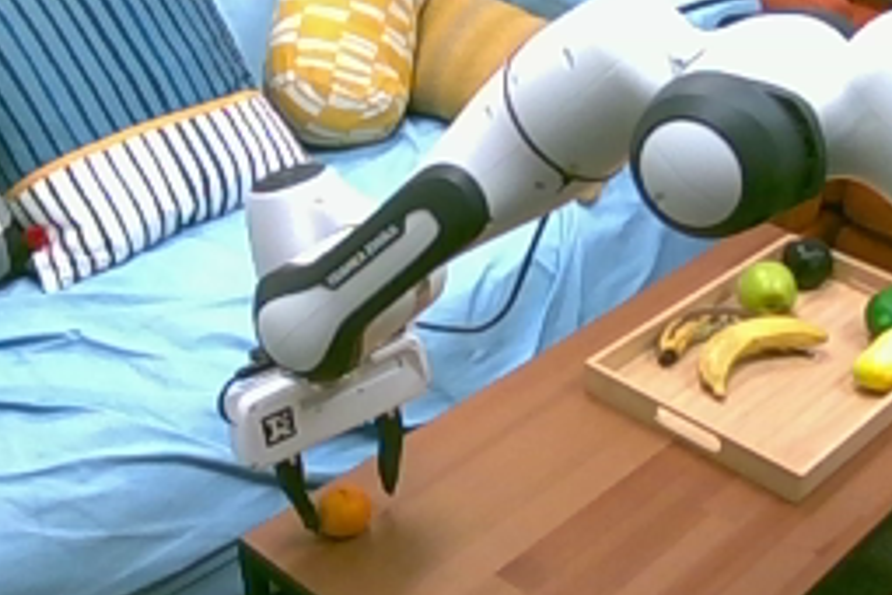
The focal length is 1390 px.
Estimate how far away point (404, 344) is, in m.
1.294
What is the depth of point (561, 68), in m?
0.921
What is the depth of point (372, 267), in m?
1.030
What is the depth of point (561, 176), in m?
0.972
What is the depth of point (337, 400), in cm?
128.2
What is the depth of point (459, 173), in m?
0.981
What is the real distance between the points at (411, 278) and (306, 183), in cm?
19.3
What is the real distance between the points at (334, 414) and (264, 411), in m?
0.074
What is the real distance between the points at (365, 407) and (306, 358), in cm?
22.0
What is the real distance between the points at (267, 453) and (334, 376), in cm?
18.4
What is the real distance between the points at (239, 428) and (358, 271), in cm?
26.7
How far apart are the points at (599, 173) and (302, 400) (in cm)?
41.8
